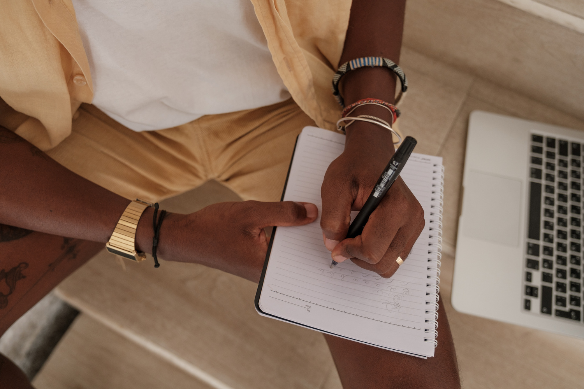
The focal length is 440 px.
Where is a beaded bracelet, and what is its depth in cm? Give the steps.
Location: (370, 63)
Endpoints: (333, 76), (405, 74)
Span in the image = sqrt((405 - 333)**2 + (76 - 74)**2) = 72 px
Physical span ~ 8.1 cm
Depth = focal length * physical span / span in the image = 440 * 8.1 / 72 = 49.5 cm
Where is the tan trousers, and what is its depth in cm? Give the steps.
Location: (187, 153)
Endpoints: (50, 155), (292, 148)
Span in the image = sqrt((292 - 50)**2 + (155 - 148)**2) = 242 px
Physical span ~ 31.8 cm
Depth = focal length * physical span / span in the image = 440 * 31.8 / 242 = 57.8 cm
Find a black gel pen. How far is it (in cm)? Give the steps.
Location: (380, 188)
Endpoints: (330, 267), (412, 137)
Span in the image = sqrt((412 - 330)**2 + (267 - 137)**2) = 154 px
Physical span ~ 12.6 cm
Depth = focal length * physical span / span in the image = 440 * 12.6 / 154 = 36.0 cm
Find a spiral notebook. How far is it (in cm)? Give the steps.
Location: (348, 282)
Endpoints: (297, 139), (409, 354)
Span in the image = sqrt((409 - 297)**2 + (354 - 139)**2) = 242 px
Physical span ~ 22.8 cm
Depth = focal length * physical span / span in the image = 440 * 22.8 / 242 = 41.5 cm
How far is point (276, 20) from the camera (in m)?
0.448
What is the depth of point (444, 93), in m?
0.682
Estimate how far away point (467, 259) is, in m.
0.580
